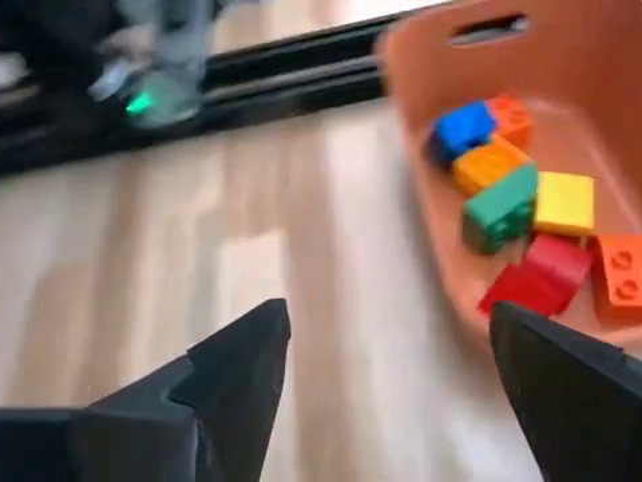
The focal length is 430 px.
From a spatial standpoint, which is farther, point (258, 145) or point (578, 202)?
point (258, 145)

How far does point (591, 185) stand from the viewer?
230 millimetres

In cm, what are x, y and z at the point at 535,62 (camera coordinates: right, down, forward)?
(14.1, -11.8, 27.6)

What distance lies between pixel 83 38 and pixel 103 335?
19.5 cm

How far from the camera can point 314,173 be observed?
0.309m

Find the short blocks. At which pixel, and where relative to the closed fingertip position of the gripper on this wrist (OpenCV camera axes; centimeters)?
[526,220], offset (9.2, -3.0, 11.9)

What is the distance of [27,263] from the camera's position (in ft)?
1.056

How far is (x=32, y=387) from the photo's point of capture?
268mm

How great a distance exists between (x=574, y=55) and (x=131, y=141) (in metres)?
0.327

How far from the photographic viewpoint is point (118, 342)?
27.2 centimetres

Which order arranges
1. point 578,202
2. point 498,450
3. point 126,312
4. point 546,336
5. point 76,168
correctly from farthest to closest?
point 76,168 > point 126,312 > point 578,202 > point 498,450 > point 546,336

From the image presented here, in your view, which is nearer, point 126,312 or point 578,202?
point 578,202

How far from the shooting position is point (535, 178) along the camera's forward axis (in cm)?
22.7

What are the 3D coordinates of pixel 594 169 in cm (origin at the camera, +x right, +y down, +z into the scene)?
(16.9, -4.4, 25.6)

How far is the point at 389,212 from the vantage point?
27.8cm

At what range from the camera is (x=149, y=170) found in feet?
1.135

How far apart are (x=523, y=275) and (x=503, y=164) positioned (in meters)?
0.069

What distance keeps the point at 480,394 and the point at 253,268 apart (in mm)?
151
